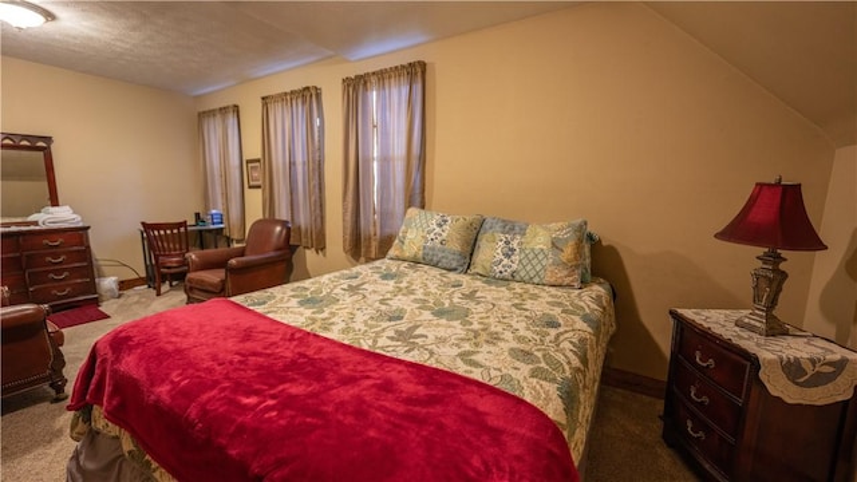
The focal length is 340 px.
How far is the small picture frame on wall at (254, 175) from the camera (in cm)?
410.9
